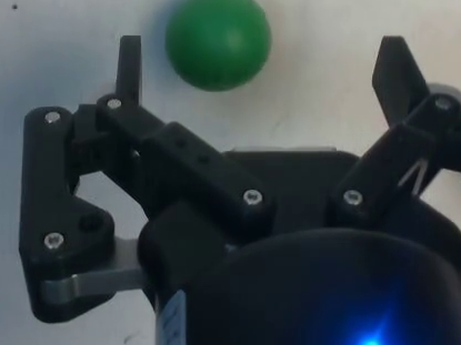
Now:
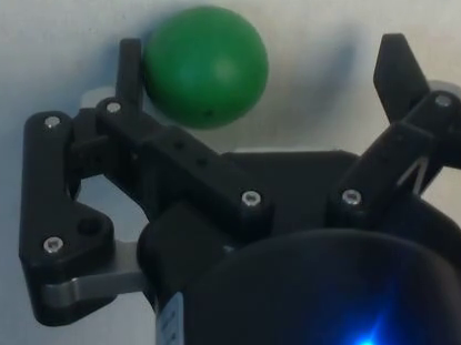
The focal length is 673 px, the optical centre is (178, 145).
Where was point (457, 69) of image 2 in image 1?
[437, 52]
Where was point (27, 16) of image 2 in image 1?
out of view
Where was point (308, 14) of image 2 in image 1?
out of view
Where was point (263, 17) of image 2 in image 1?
out of view
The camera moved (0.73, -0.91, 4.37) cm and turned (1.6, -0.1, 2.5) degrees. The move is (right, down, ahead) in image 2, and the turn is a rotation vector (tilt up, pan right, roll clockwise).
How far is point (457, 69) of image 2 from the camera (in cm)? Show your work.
In image 1: (437, 52)
Lens distortion: small
With the camera's turn undone = (437, 52) rotated by (-1.6, 0.1, -2.5) degrees = (434, 60)
Disparity in x = 434 - 457 = -23 px
Pixels from centre = 434 - 178 = 256 px
Depth = (focal length · move right - pixels from centre · move ahead) / disparity = (673 · 0.73 - 256 · 4.37) / (-23) = (491.29 - 1118.72) / (-23) = -627.43 / (-23) = 27.3 cm
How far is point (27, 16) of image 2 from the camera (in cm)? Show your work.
In image 1: out of view, so can't triangulate
Depth ≈ 24.3 cm
